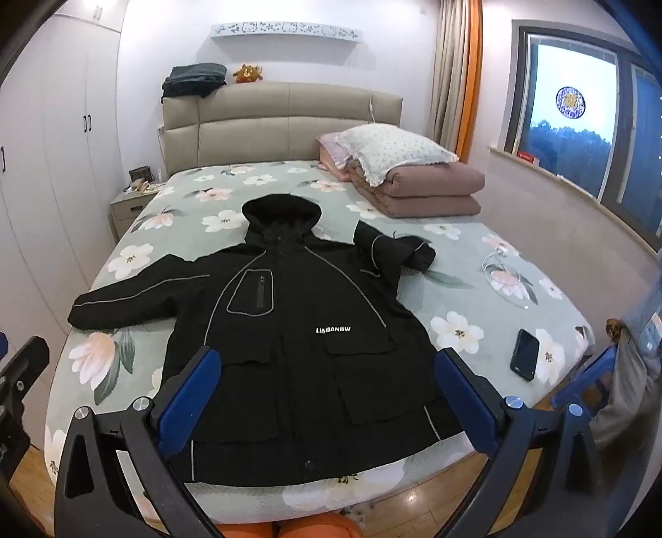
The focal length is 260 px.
(1) I want to know how far the headboard at [281, 124] is from the camera.
Solution: 1.537 m
(2) dist the phone at [524, 354] to the floral bed at [475, 289]?
Solution: 0.249 m
(3) Depth check: which is nearer the camera, the phone at [524, 354] or the floral bed at [475, 289]?
Solution: the phone
(4) Of the surface at [226, 434] and the black hooded jacket at [298, 323], which is a longer way from the camera?
Solution: the black hooded jacket at [298, 323]
